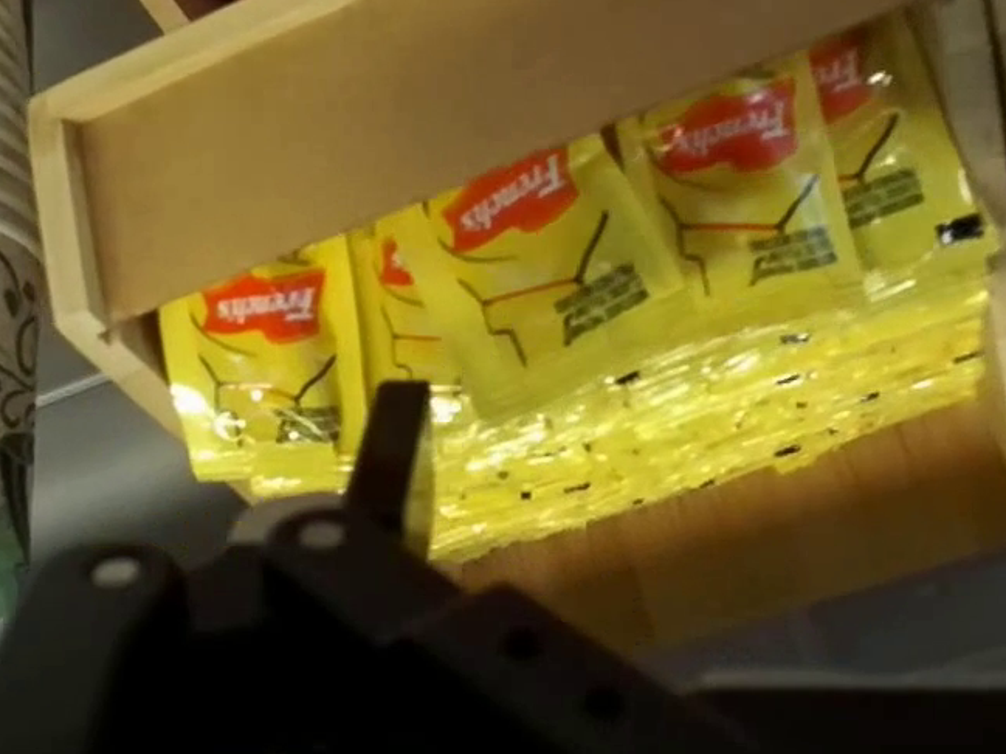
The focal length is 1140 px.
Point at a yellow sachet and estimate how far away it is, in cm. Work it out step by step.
Location: (267, 377)
Opposite edges: (170, 386), (362, 360)
Span in the image = sqrt((362 - 170)^2 + (386 - 360)^2) = 194 px
True span: about 3.9 cm
Distance = focal length * true span / span in the image = 1140 * 3.9 / 194 = 22.9 cm
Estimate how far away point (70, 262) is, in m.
0.215
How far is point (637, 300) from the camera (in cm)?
19.5
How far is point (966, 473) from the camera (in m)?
0.300
